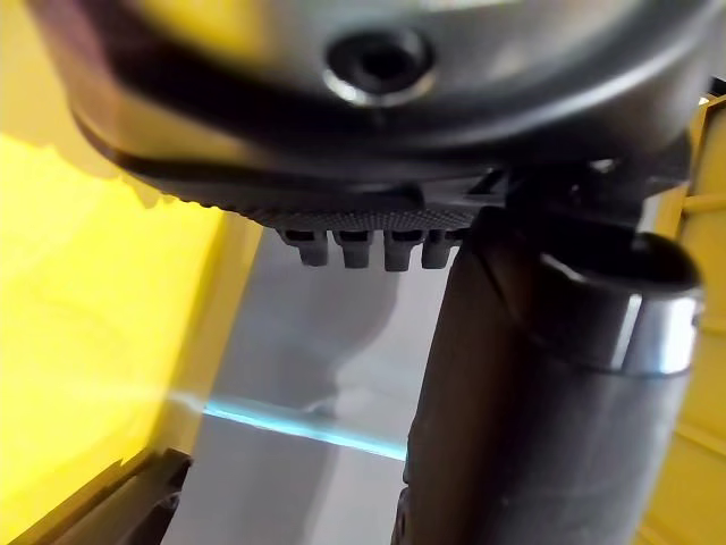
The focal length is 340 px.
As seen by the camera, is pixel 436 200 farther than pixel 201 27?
Yes

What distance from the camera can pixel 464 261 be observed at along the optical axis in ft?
0.201

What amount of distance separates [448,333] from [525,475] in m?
0.026

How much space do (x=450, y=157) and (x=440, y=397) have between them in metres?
0.042

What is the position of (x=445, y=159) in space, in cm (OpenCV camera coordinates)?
(0.9, -1.8, 4.5)

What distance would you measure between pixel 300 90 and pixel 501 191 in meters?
0.034

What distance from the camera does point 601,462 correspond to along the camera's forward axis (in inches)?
1.72

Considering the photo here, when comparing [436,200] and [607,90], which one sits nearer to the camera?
[607,90]

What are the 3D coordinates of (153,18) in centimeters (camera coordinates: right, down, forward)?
(-2.6, -3.2, 3.9)

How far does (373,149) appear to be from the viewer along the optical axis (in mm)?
45

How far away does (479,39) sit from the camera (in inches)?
1.48

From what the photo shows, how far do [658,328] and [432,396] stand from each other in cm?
3.9

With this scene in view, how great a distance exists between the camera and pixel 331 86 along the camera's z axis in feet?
0.135

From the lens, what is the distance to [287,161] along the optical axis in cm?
4.8

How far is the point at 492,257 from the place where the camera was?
5.1 cm

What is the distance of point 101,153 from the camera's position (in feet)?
0.186

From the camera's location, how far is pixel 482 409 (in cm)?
5.0

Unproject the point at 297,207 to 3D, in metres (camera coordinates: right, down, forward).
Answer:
(-0.016, -0.016, 0.067)

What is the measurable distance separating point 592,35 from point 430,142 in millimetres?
20

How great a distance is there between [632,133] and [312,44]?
0.042 metres
